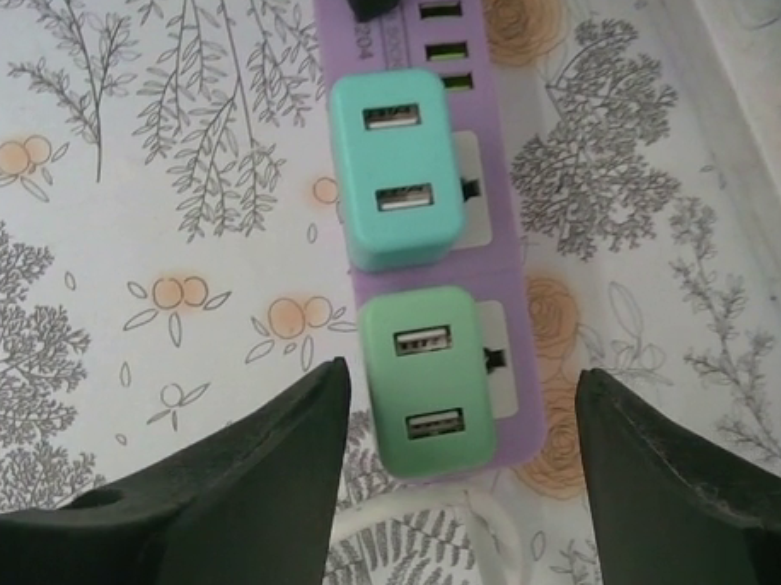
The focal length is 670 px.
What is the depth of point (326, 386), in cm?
12.9
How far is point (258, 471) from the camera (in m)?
0.088
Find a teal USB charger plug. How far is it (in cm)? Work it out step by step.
Position in the image: (403, 191)
Endpoints: (338, 176), (456, 160)
Size in the image = sqrt((456 - 338)**2 + (176 - 160)**2) = 119 px
True size ~ 2.6 cm
Distance from the camera = focal length * true size / size in the image = 670 * 2.6 / 119 = 14.6 cm
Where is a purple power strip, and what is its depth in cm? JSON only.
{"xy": [394, 41], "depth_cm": 19.2}
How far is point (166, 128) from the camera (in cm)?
21.1
